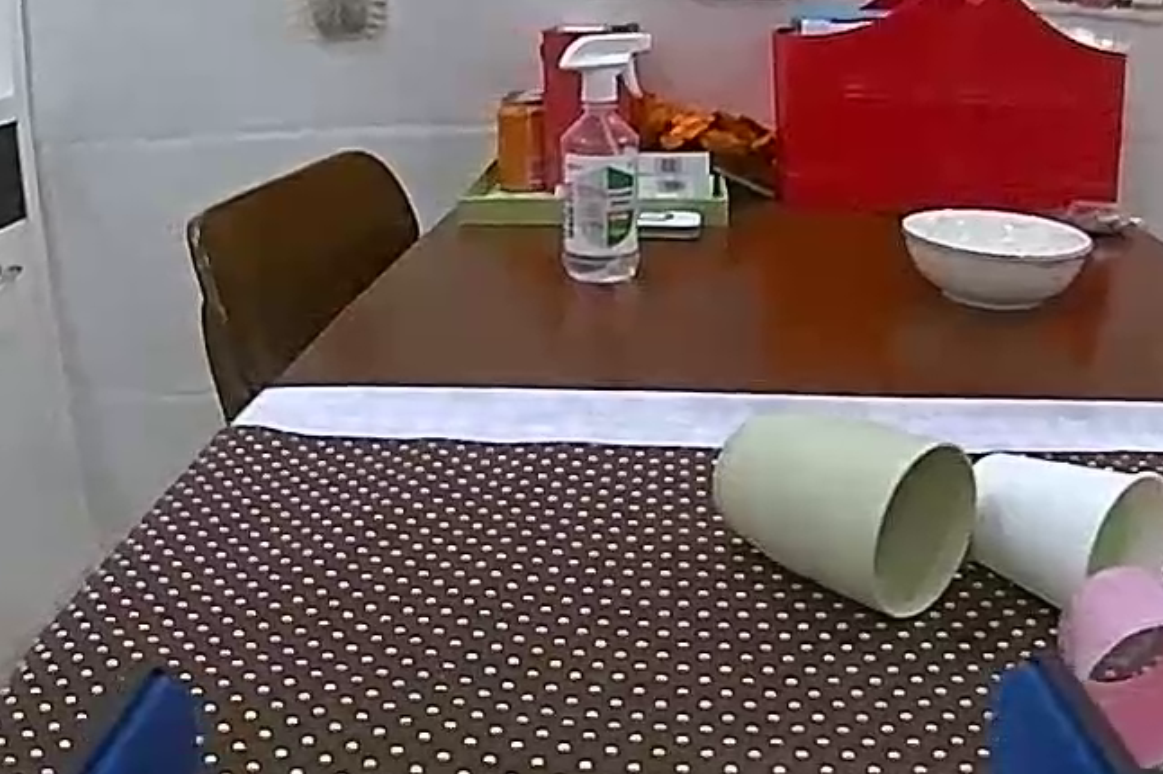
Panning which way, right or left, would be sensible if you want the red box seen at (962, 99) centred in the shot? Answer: right
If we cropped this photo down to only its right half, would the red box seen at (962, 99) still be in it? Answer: yes
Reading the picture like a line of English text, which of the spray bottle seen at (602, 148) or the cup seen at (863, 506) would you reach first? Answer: the spray bottle
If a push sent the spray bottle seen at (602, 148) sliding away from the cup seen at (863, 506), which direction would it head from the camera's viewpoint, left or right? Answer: left
